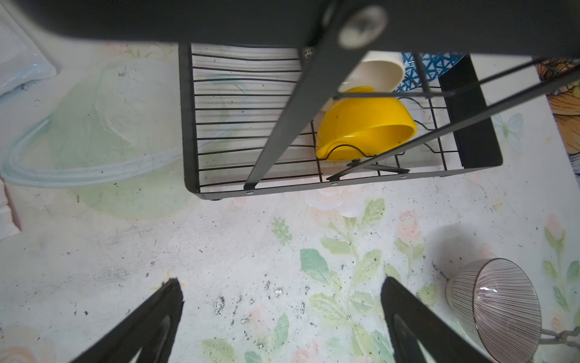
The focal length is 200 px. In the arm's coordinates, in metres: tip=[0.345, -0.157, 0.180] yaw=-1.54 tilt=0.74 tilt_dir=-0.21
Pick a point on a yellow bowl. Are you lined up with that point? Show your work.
Yellow bowl: pixel (371, 124)
Where the gripper would land if lowered vertically: (251, 253)
Offset right in the picture: about 0.101 m
Offset up in the picture: about 0.117 m
Picture right, in the arm's axes = (cos(yaw), sin(yaw)) = (cos(-1.54), sin(-1.54)) = (0.031, -1.000)
Picture up, in the arm's axes = (-sin(yaw), cos(yaw)) = (1.000, 0.031)
Move = offset right * picture right + offset up * picture up = 0.101 * (0.031, -1.000) + 0.117 * (1.000, 0.031) = (0.120, -0.097) m
Target = tip + move = (0.345, -0.157) + (0.120, -0.097) = (0.465, -0.254) m
Length of the move = sqrt(0.120^2 + (-0.097)^2) = 0.154 m
Lined up (within 0.02 m)? 0.154 >= 0.02, so no
